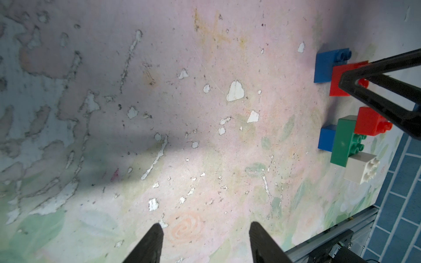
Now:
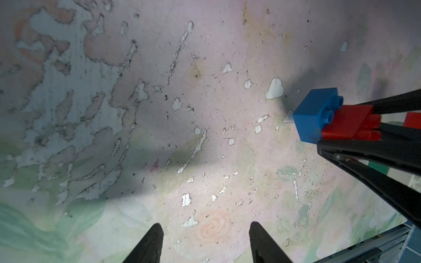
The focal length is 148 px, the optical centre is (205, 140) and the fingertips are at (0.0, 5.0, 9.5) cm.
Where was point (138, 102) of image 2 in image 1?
[90, 113]
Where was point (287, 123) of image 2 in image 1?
[251, 123]
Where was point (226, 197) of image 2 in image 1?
[195, 198]
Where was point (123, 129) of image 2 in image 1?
[76, 141]
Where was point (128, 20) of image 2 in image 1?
[68, 31]
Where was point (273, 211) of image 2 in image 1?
[245, 207]
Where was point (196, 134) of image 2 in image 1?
[156, 140]
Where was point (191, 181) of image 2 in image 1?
[156, 186]
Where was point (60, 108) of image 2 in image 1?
[1, 125]
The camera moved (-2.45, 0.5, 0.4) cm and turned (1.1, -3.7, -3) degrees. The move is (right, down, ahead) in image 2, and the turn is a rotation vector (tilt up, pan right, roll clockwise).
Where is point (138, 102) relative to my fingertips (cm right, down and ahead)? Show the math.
Match in image 1: (90, 113)
Lens distortion: small
Without the rotation = (90, 113) rotated by (-1.1, 3.7, 3) degrees = (106, 112)
Disparity in x = 106 − 138 = -32 px
Pixels from centre = 106 − 205 = -99 px
Depth = (focal length × move right − pixels from centre × move ahead) / disparity = (148 × (-2.45) − (-99) × 0.4) / (-32) = (-362.6 − (-39.6)) / (-32) = -323 / (-32) = 10.1 cm
Right of the camera = (x − centre x) × depth / focal length = (138 − 205) × 10.1 / 148 = -4.6 cm
Down from the camera = (y − centre y) × depth / focal length = (102 − 140) × 10.1 / 148 = -2.6 cm
From the fingertips = (right, down, depth) − fingertips = (-4.6, -2.6, 10.1) − (0.0, 5.0, 9.5) = (-4.6, -7.6, 0.6) cm
Would the fingertips close on that exact spot? no
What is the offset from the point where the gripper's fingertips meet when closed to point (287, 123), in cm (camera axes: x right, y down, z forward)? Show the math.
Match in image 1: (251, 123)
Lens distortion: small
Without the rotation = (251, 123) rotated by (-1.1, 3.7, 3) degrees = (262, 128)
Disparity in x = 262 − 287 = -25 px
Pixels from centre = 262 − 205 = 57 px
Depth = (focal length × move right − pixels from centre × move ahead) / disparity = (148 × (-2.45) − 57 × 0.4) / (-25) = (-362.6 − 22.8) / (-25) = -385.4 / (-25) = 15.4 cm
Right of the camera ≈ 8.6 cm
Down from the camera ≈ -1.6 cm
From the fingertips = (right, down, depth) − fingertips = (8.6, -1.6, 15.4) − (0.0, 5.0, 9.5) = (8.6, -6.6, 5.9) cm
Would the fingertips close on that exact spot? no
